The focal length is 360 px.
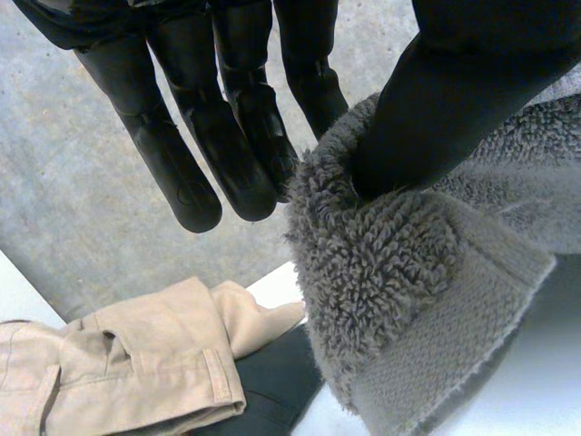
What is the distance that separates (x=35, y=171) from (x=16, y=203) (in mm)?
60

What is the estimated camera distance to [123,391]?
26.0 centimetres

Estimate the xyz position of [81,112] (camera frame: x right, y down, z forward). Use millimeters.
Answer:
(-326, -169, 549)

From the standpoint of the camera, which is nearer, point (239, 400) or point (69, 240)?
point (239, 400)

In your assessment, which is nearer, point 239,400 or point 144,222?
point 239,400

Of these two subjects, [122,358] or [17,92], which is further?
[17,92]

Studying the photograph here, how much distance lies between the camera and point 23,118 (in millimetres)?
534

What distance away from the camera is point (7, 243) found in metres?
0.56

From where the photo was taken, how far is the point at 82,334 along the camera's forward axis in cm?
28.1

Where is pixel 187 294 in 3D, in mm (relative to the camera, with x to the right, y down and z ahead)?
(-128, 91, 437)

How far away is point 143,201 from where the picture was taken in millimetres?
596

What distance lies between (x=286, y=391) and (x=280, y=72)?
1.633 feet

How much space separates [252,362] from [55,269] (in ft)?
1.41

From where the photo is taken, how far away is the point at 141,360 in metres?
0.29

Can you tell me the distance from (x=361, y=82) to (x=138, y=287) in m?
0.54

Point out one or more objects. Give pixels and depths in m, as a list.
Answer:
- dark garment (262,391): 0.314 m

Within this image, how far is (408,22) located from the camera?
636 millimetres

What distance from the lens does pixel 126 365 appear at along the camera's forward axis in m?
0.28
